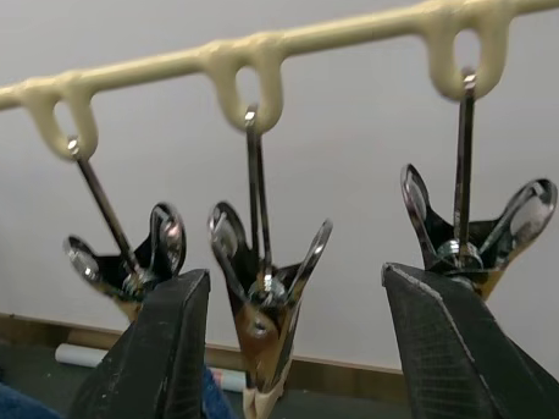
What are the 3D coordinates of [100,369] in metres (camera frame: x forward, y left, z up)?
(0.067, 0.026, -0.023)

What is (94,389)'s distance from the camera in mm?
64

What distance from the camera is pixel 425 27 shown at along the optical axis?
152 millimetres

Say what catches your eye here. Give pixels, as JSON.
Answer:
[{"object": "bare clip", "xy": [265, 306]}]

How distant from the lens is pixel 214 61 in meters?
0.17

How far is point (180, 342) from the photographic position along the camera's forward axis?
7.2 cm

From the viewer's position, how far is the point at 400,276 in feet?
0.32

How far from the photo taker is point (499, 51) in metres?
0.16

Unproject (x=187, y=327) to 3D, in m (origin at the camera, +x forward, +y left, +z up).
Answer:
(0.076, 0.015, -0.019)

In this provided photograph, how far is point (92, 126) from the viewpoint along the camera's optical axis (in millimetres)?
182

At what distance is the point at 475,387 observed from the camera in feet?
0.22
